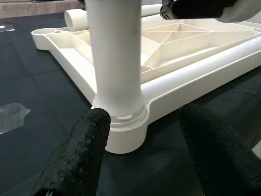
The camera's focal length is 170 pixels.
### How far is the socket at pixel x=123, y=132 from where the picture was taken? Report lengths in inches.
Its depth is about 5.9 in.

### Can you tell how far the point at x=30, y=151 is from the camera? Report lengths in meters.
Estimated at 0.169 m.

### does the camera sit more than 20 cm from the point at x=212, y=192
No

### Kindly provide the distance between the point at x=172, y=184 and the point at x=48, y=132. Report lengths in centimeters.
Just about 14.0 cm.

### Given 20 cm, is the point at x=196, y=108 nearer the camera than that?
Yes

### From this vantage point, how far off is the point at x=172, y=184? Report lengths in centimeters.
Its depth is about 15.2 cm.

